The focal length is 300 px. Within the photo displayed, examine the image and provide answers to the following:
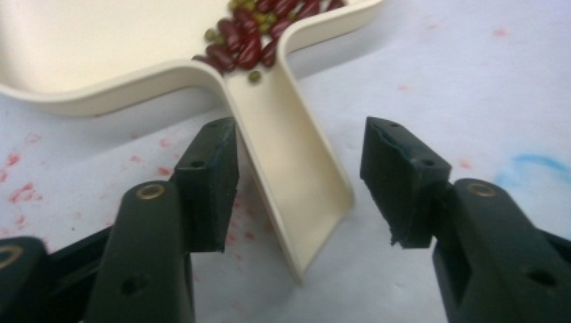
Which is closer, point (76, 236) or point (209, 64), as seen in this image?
point (76, 236)

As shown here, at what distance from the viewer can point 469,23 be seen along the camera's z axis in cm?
14.6

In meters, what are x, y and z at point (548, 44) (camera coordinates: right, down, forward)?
(0.131, -0.058, 0.147)

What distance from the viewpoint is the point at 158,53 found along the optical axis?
0.13 metres

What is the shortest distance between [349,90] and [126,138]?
0.10 metres

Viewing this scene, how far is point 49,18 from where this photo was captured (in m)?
0.13

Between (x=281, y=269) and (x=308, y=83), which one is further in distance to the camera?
(x=308, y=83)

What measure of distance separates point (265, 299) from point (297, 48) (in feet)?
0.34

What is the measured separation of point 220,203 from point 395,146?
2.00 inches

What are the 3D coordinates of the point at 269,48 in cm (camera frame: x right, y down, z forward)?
(-0.7, -4.9, 12.7)

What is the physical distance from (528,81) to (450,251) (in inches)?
4.76

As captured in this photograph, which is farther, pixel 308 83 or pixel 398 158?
pixel 308 83

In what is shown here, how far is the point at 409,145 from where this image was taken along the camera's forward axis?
0.08m

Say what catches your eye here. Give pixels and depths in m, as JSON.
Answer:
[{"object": "handle", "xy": [296, 175], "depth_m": 0.118}]

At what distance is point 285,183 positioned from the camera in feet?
0.38

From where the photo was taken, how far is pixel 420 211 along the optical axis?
0.249ft

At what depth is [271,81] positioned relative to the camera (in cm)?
12.8

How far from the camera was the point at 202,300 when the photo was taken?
10.3 cm
